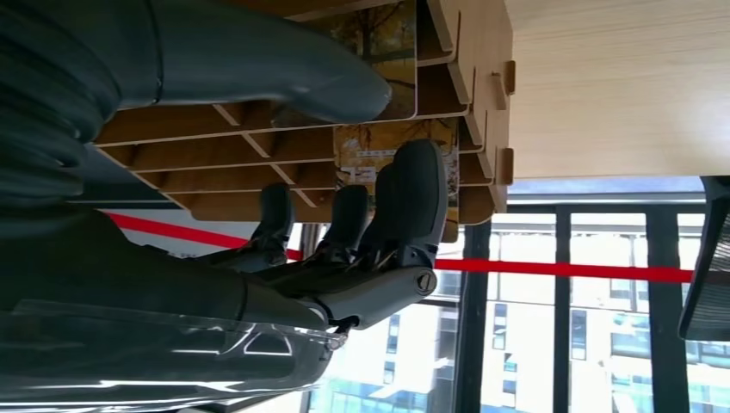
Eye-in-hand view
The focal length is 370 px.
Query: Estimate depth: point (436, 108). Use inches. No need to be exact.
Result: roughly 6 in
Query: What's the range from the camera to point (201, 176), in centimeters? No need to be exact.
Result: roughly 27 cm
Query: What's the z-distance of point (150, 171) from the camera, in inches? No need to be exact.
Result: roughly 10 in
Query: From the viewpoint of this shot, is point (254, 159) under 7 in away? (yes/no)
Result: no
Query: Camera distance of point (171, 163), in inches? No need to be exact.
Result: roughly 10 in
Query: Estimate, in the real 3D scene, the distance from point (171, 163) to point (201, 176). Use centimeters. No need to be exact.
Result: roughly 3 cm
